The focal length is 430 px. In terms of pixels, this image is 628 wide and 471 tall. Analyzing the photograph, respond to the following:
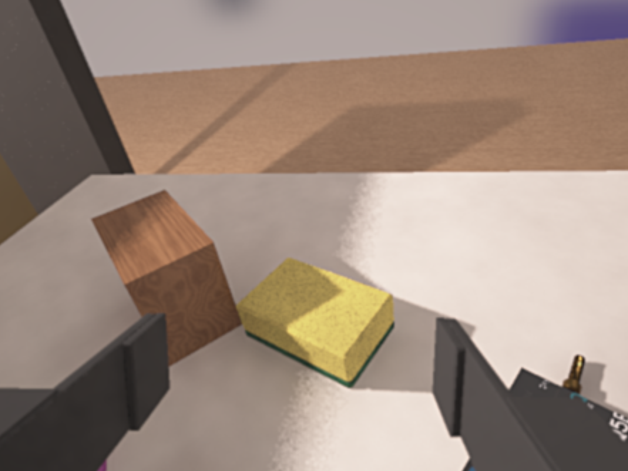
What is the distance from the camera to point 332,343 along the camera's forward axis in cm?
24.3

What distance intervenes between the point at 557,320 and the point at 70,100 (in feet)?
4.440

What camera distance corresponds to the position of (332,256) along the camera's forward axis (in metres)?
0.355

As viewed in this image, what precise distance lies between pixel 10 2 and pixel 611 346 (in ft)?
4.660

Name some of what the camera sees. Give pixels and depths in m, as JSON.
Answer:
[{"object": "sponge", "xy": [319, 319], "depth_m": 0.260}, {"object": "bolt", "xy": [576, 374], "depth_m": 0.230}, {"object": "block", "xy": [170, 271], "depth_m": 0.257}]

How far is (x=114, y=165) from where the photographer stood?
1383 millimetres

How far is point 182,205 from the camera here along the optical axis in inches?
18.14

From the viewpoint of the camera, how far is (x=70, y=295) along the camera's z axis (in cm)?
36.4

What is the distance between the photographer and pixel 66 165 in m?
1.392

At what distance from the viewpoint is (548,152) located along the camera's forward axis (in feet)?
7.517

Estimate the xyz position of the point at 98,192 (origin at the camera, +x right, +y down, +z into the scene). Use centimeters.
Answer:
(-25.2, -5.0, 51.4)

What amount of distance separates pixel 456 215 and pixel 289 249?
0.150m

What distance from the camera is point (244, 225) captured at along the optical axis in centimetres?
41.2

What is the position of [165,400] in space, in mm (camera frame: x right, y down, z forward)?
(-90, 101, 266)
